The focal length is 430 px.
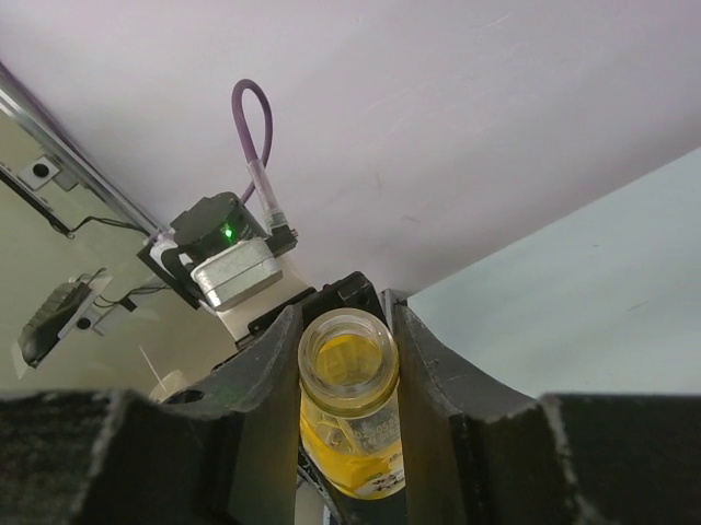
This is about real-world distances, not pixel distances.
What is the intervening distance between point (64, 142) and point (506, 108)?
29.28 inches

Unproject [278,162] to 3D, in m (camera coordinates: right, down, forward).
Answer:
(-0.135, -0.181, 0.755)

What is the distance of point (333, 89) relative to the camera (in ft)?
2.251

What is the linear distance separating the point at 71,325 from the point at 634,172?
0.960 m

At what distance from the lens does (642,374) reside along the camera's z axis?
46.9 centimetres

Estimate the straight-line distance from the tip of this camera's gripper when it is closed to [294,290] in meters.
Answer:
0.133

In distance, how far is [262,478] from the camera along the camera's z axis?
0.231ft

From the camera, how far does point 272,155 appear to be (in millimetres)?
749

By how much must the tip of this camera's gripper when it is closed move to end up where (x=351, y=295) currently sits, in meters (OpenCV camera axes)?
(-0.001, 0.003, 0.123)

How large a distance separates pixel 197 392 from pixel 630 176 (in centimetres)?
86.5

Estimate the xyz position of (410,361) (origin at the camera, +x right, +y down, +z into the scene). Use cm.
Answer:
(1.3, 2.2, 9.9)

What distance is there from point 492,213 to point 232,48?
524mm

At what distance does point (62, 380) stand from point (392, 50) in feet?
3.106

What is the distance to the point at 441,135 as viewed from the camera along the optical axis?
0.723 metres

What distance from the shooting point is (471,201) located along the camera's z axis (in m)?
0.787

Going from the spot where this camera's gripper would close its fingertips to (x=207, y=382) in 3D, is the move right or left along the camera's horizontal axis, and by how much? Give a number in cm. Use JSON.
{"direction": "left", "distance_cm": 2.7}

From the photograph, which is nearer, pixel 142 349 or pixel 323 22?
pixel 323 22

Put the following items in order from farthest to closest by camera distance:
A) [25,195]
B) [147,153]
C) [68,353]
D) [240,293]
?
[68,353] → [147,153] → [25,195] → [240,293]

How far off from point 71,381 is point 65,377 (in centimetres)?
1.5

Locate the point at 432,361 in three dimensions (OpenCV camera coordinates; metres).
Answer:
(0.017, 0.021, 0.093)

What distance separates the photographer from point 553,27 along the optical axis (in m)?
0.629

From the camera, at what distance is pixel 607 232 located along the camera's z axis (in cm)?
65.0

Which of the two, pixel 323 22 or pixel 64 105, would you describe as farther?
pixel 64 105

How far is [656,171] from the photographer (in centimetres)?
68.4

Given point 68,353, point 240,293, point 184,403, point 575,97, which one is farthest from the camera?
point 68,353

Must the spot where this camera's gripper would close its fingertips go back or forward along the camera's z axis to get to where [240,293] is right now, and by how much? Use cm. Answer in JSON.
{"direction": "forward", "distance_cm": 9.0}

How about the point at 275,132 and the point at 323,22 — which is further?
the point at 275,132
